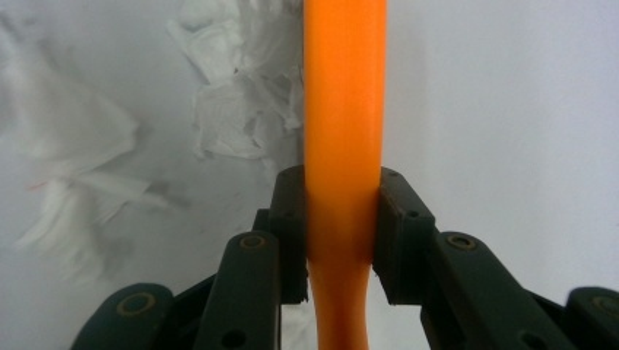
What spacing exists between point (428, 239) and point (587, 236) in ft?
0.587

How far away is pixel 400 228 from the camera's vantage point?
75 millimetres

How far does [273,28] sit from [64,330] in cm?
17.4

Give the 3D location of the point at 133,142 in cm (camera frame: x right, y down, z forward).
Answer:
(-8.0, -1.5, 14.4)

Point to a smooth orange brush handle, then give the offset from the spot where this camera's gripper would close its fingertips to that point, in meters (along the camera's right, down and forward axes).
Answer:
(343, 108), offset (0.000, -0.024, -0.028)

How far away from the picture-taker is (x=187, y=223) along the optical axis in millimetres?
152

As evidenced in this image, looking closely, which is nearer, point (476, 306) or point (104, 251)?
point (476, 306)

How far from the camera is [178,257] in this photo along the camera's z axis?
0.153 meters

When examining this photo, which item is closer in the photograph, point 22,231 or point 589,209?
point 22,231

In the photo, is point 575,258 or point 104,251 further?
point 575,258

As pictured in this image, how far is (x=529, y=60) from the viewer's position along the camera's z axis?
0.551 feet

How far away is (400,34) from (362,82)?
3.59 inches

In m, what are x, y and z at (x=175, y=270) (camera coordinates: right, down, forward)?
(-0.065, 0.047, 0.154)

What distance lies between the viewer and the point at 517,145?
0.173m

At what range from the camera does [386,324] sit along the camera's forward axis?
0.175 m

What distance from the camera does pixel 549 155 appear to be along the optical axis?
0.177m

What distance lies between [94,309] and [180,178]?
2.99 inches

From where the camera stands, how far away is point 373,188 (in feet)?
0.297
